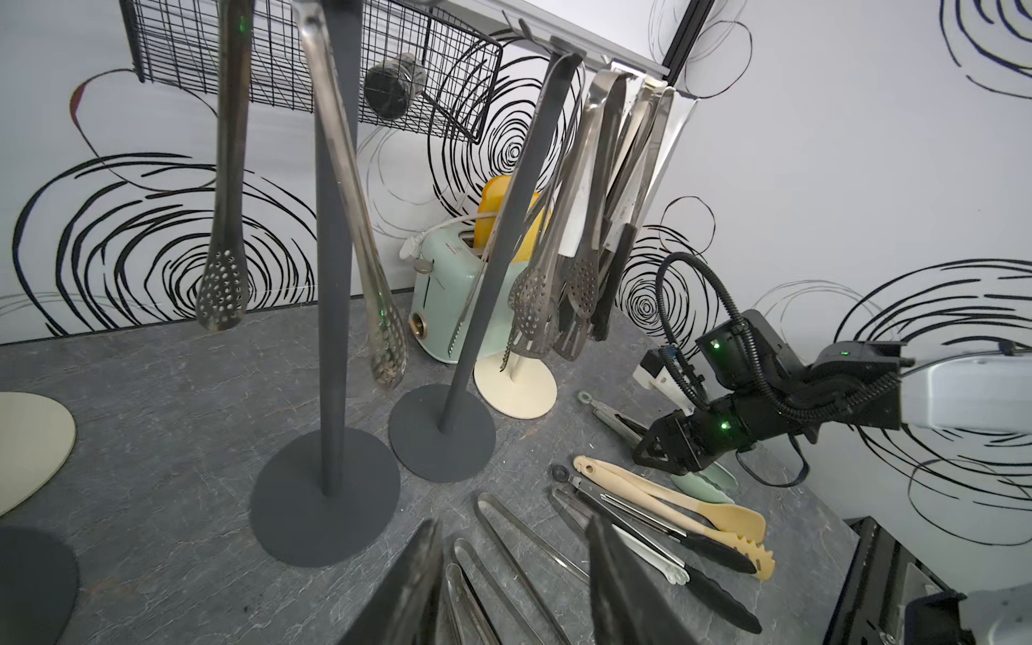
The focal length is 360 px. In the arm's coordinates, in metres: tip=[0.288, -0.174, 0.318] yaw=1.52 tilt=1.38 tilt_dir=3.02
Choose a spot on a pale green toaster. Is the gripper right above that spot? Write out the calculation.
Pale green toaster: at (448, 278)
Where the gripper would land: below the image
Gap right in the image ≈ -0.031 m
Gap up in the image ≈ 0.362 m
Image right, in the arm's axes = (cos(yaw), sin(yaw)) = (cos(1.52), sin(1.52)) = (0.051, 0.999)
Image up, in the arm's axes = (-sin(yaw), cos(yaw)) = (-0.999, 0.051)
Move = gap right × image right + gap up × image up = -0.031 × (0.051, 0.999) + 0.362 × (-0.999, 0.051) = (-0.363, -0.013) m
Goal = tip + move = (0.288, -0.174) + (-0.363, -0.013) = (-0.075, -0.187) m
Length of the move = √((-0.363)² + (-0.013)²) = 0.363 m
Lined up (within 0.02 m)? 0.363 ≥ 0.02, so no
